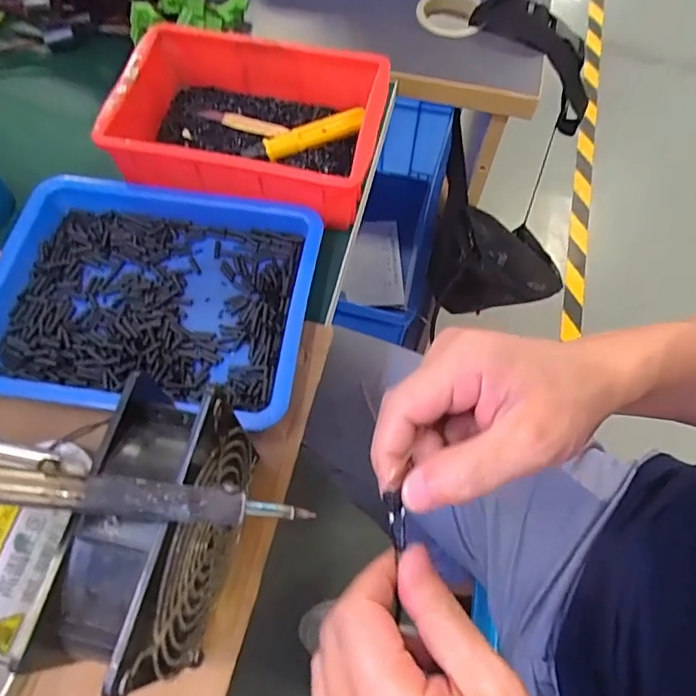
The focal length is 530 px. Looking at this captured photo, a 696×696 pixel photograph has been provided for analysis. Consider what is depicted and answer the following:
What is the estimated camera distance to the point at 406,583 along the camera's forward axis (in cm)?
23.7

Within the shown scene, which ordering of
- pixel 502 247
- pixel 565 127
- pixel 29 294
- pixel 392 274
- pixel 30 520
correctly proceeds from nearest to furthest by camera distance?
pixel 30 520, pixel 29 294, pixel 565 127, pixel 502 247, pixel 392 274

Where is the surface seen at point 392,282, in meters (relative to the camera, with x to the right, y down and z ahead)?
(0.103, -0.150, 1.215)

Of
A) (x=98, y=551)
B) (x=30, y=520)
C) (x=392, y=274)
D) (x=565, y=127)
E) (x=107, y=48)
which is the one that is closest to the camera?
(x=98, y=551)

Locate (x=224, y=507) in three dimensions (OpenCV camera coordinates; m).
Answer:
(-0.047, 0.061, 0.202)

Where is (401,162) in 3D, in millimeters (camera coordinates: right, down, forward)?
(126, -440, 1253)

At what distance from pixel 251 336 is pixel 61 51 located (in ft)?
1.152

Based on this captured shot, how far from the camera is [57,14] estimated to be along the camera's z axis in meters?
0.489

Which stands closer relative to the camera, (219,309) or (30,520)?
(30,520)

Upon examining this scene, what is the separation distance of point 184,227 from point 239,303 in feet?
0.260

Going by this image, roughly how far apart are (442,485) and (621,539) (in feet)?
0.882

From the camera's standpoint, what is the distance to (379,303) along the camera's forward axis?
1.224 meters

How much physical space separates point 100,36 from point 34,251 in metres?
0.249

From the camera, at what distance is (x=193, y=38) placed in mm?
424

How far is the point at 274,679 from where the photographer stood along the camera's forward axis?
877mm

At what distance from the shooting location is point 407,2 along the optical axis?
0.624 m

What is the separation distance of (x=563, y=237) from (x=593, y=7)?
107.8 cm

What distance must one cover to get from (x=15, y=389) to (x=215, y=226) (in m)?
0.175

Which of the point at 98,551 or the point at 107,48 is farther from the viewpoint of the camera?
the point at 107,48

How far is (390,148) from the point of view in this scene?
1230mm

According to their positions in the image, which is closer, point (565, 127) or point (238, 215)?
point (238, 215)

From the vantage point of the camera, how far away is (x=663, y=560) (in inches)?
13.96

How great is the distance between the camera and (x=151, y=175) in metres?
0.388
